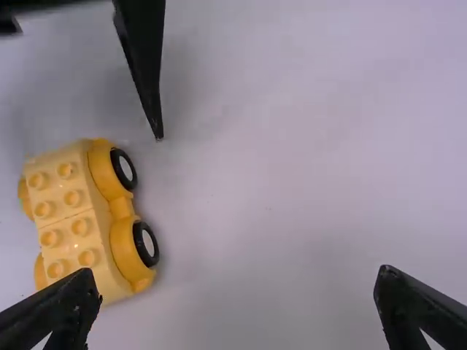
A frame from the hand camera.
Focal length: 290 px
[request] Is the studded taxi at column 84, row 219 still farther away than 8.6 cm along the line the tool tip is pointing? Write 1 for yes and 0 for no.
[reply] 0
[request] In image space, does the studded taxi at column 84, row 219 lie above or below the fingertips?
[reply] above
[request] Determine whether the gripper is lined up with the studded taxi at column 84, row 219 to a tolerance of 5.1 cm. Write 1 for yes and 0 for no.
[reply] 0
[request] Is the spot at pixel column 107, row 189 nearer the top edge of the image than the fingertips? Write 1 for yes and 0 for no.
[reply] 1
